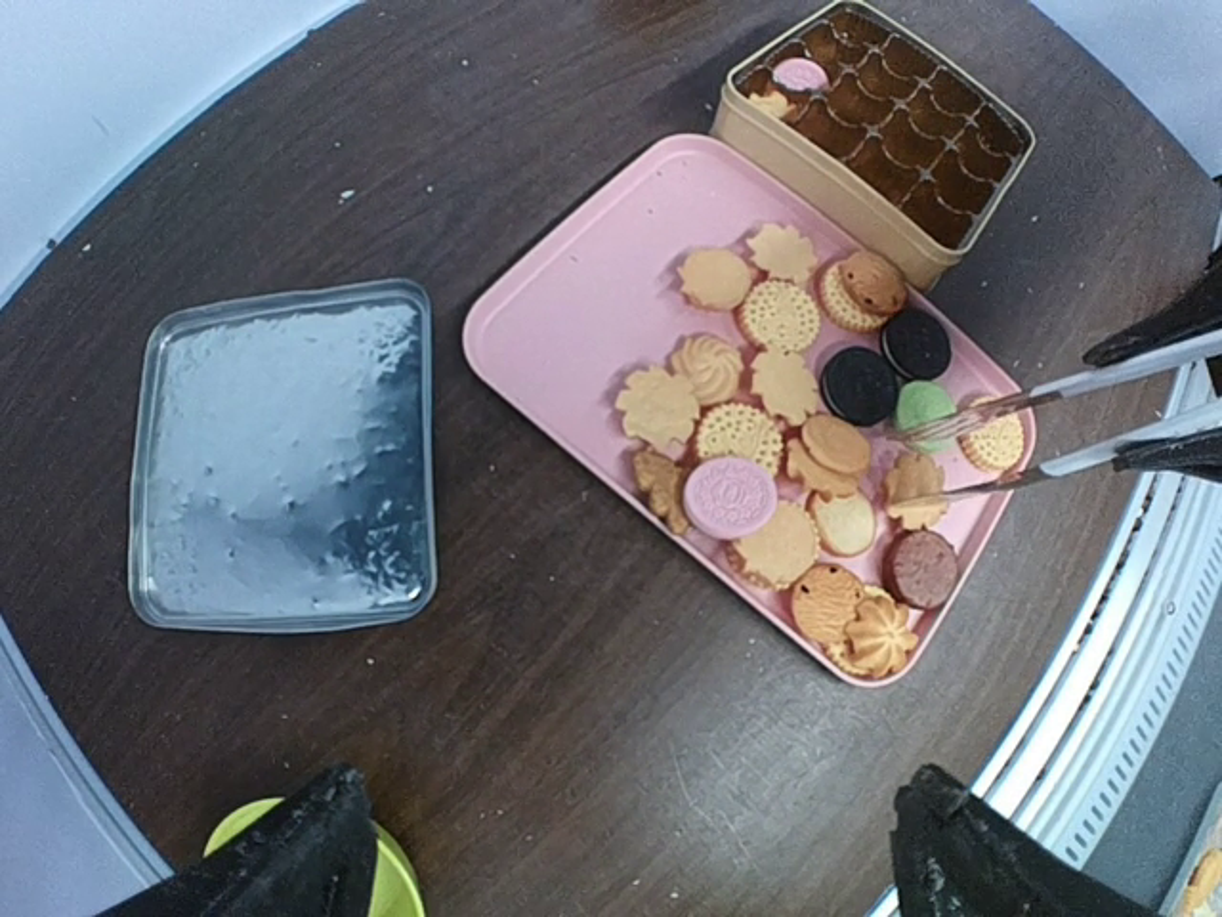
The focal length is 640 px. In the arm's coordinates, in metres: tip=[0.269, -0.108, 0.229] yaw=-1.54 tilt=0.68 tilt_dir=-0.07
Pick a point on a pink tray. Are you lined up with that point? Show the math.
Pink tray: at (587, 310)
Spot straight below the gripper: (598, 697)
Error right in the image ≈ -0.009 m
Error up in the image ≈ 0.206 m
Image right, in the arm's axes = (cos(yaw), sin(yaw)) = (cos(-1.54), sin(-1.54)) = (0.031, -1.000)
Image up, in the arm's axes = (-sin(yaw), cos(yaw)) = (1.000, 0.031)
Move = error right · image right + error up · image up = -0.009 · (0.031, -1.000) + 0.206 · (1.000, 0.031) = (0.206, 0.015) m
Goal = tip + move = (0.269, -0.108) + (0.206, 0.015) = (0.475, -0.093) m
Length of the move = √(0.206² + 0.015²) = 0.207 m
Lined up (within 0.02 m)? 0.207 ≥ 0.02, so no
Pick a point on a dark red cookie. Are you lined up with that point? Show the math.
Dark red cookie: at (923, 564)
Spot straight below the gripper: (598, 697)
Error right in the image ≈ 0.173 m
Error up in the image ≈ 0.064 m
Image right, in the arm's axes = (cos(yaw), sin(yaw)) = (cos(-1.54), sin(-1.54)) = (0.031, -1.000)
Image up, in the arm's axes = (-sin(yaw), cos(yaw)) = (1.000, 0.031)
Move = error right · image right + error up · image up = 0.173 · (0.031, -1.000) + 0.064 · (1.000, 0.031) = (0.069, -0.171) m
Goal = tip + move = (0.269, -0.108) + (0.069, -0.171) = (0.338, -0.279) m
Length of the move = √(0.069² + (-0.171)²) = 0.184 m
Lined up (within 0.02 m)? 0.184 ≥ 0.02, so no
